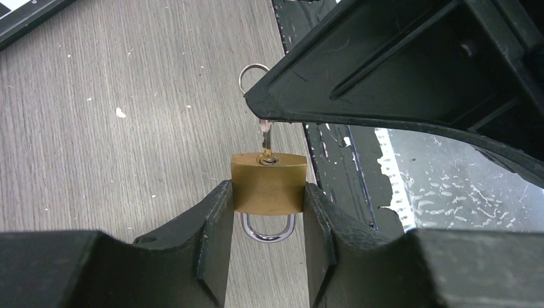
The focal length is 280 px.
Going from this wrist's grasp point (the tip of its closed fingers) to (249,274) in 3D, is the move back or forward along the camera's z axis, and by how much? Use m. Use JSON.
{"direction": "forward", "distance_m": 0.116}

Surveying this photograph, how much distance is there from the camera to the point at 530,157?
0.304ft

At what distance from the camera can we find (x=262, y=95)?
0.377ft

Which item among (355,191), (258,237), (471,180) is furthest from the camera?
(471,180)

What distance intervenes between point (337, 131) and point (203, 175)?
0.177m

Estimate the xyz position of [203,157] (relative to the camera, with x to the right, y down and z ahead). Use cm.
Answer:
(-6.8, 0.3, 27.6)

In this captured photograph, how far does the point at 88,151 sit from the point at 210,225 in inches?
8.11

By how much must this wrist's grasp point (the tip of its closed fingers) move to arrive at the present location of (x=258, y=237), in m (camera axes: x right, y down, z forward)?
(-0.004, 0.030, 0.013)

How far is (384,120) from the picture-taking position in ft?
0.352

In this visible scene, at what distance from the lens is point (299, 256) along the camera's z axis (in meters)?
0.289

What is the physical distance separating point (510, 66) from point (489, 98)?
16 millimetres

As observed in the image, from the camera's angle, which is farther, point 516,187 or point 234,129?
point 516,187

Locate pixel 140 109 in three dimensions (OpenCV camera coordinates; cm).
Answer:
(-12.6, -4.3, 26.4)

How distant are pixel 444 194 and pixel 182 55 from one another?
392 millimetres

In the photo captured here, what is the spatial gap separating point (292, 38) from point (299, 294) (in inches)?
11.97

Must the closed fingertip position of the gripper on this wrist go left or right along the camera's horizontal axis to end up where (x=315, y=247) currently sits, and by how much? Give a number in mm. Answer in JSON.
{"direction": "right", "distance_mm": 18}

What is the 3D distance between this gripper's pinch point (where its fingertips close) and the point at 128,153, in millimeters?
163

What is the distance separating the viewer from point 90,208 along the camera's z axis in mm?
228

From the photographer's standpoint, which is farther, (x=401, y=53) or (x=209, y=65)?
(x=209, y=65)

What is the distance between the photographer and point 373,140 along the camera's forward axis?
36.6cm

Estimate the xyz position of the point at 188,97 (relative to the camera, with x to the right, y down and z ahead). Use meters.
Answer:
(-0.086, -0.059, 0.285)

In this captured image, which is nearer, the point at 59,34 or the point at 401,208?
the point at 59,34

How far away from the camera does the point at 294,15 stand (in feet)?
1.213

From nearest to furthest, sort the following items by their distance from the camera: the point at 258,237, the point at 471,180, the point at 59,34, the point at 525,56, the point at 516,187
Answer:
1. the point at 525,56
2. the point at 258,237
3. the point at 59,34
4. the point at 471,180
5. the point at 516,187

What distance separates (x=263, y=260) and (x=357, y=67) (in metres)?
0.222

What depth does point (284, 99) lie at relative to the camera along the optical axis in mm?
113

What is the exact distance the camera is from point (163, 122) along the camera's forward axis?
0.883 feet
